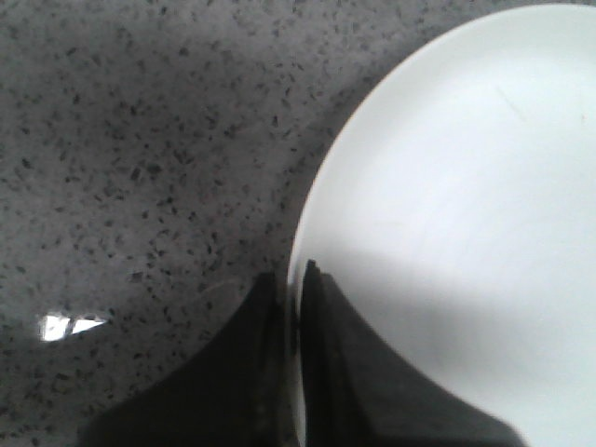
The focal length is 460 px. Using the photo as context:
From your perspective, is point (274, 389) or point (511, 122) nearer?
point (274, 389)

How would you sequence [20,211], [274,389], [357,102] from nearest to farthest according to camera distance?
1. [274,389]
2. [20,211]
3. [357,102]

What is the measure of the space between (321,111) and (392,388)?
9.3 centimetres

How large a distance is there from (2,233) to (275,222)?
7.3cm

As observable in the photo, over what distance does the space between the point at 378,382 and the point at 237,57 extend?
10.4 cm

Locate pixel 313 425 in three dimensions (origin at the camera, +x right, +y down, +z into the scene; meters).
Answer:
(0.003, 0.047, 0.097)

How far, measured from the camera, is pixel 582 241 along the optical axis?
0.160m

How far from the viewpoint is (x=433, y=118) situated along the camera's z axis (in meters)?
0.151

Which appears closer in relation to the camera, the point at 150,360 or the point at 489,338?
the point at 150,360

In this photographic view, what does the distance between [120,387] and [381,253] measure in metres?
0.084

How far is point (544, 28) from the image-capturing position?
5.90 inches

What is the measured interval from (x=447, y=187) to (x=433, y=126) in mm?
21

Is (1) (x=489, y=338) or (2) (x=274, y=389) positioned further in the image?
(1) (x=489, y=338)

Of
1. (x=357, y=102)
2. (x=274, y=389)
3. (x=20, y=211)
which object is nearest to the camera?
(x=274, y=389)

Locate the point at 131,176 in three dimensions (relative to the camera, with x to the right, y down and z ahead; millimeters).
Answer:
(-47, -7, 130)

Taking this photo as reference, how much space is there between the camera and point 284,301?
0.134 metres

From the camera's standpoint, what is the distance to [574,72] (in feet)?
0.523

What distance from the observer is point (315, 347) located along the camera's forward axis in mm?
99

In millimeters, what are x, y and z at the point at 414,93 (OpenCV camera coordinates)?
(37, -35, 147)

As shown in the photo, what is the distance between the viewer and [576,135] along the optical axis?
0.162 meters

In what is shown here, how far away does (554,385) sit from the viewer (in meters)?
0.154

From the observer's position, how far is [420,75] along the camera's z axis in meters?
0.146

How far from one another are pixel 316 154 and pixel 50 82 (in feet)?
0.255
